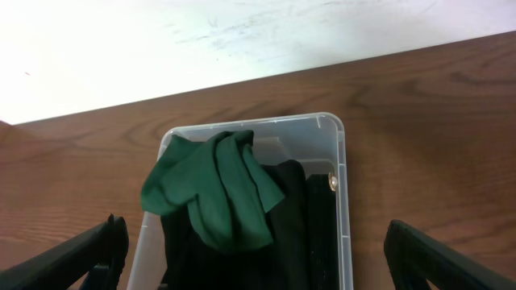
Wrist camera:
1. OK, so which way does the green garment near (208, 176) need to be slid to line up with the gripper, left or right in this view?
Right
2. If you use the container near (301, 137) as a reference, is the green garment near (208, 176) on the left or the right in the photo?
Left
